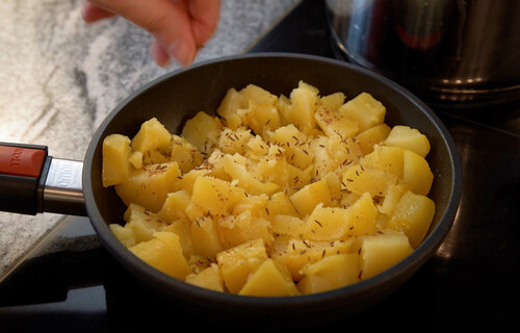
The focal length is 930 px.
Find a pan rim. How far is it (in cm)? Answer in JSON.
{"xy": [277, 302], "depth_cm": 57.8}
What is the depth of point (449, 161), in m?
0.683
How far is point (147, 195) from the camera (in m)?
0.706
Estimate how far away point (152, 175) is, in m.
0.707
